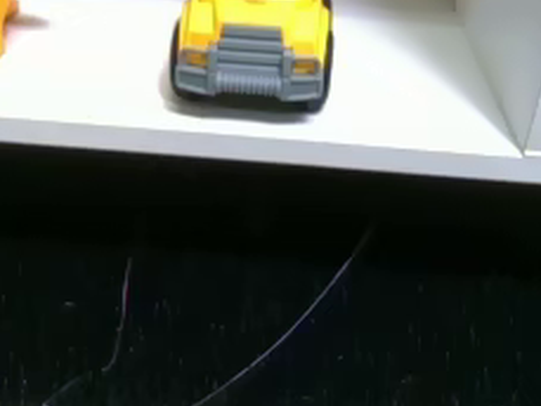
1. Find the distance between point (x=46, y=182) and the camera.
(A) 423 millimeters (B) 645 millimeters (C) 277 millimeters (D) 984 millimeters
A
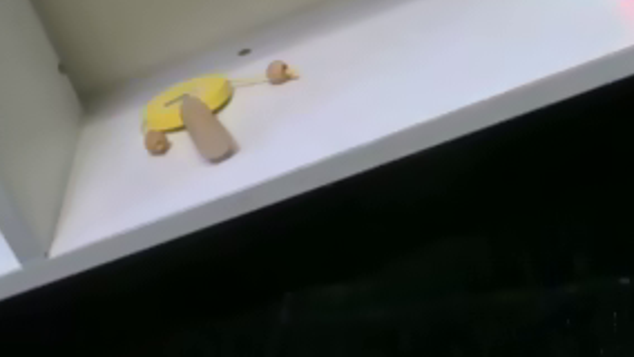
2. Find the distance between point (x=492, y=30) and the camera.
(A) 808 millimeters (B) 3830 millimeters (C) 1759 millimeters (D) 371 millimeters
D
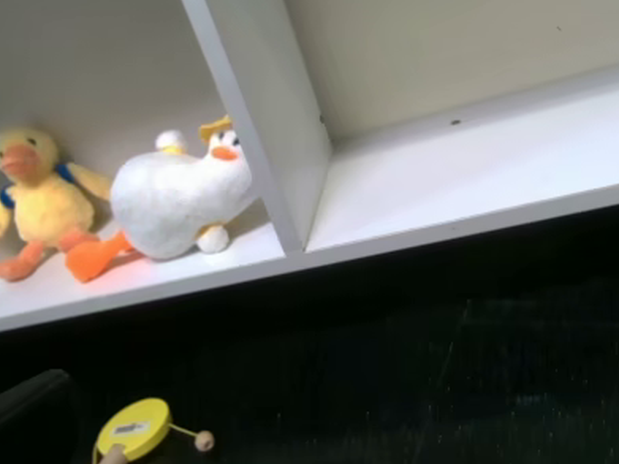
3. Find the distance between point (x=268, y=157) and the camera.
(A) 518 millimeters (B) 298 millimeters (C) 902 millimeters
B
